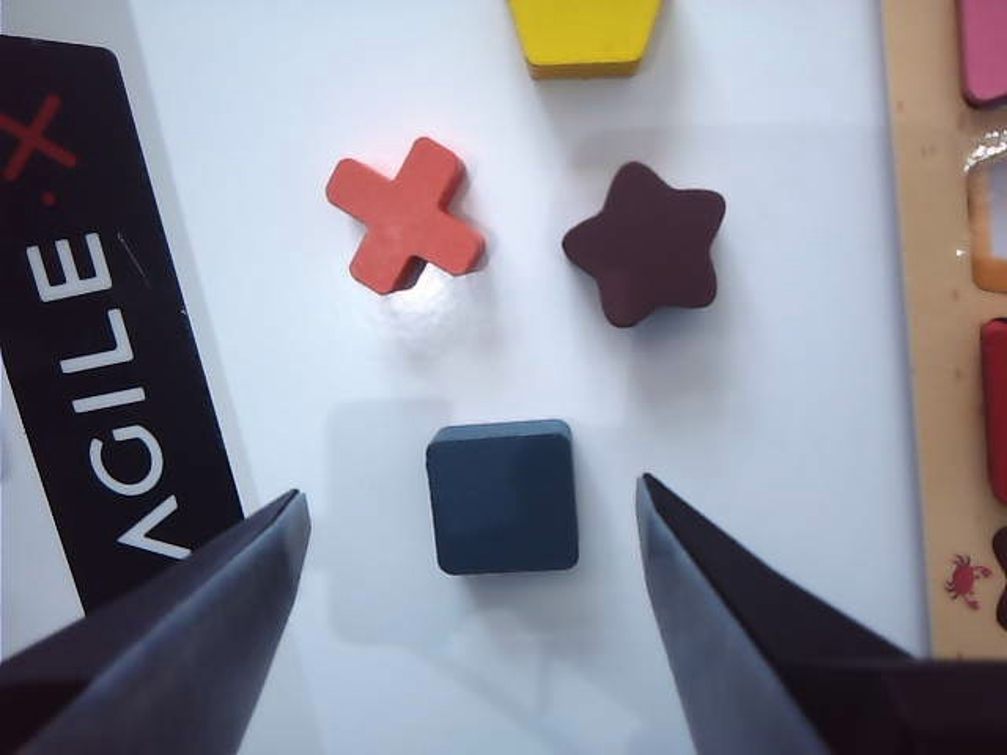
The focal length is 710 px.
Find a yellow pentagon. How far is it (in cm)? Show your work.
Pixel: (571, 38)
Edges: (521, 39), (649, 39)
Apparent size = 649 − 521 = 128 px
Physical size ≈ 2.6 cm
Depth = focal length × physical size / apparent size = 710 × 2.6 / 128 = 14.4 cm
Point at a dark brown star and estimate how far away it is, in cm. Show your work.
Pixel: (645, 247)
Edges: (577, 225), (715, 278)
Apparent size = √((715 − 577)² + (278 − 225)²) = 148 px
Physical size ≈ 3.2 cm
Depth = focal length × physical size / apparent size = 710 × 3.2 / 148 = 15.4 cm
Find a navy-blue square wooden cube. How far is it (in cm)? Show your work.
Pixel: (501, 478)
Edges: (497, 423), (507, 571)
Apparent size = √((507 − 497)² + (571 − 423)²) = 148 px
Physical size ≈ 3.5 cm
Depth = focal length × physical size / apparent size = 710 × 3.5 / 148 = 16.8 cm
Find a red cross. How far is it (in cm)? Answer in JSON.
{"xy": [414, 232], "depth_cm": 15.8}
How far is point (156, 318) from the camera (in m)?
0.22
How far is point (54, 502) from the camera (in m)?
0.23
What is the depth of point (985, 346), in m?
0.15
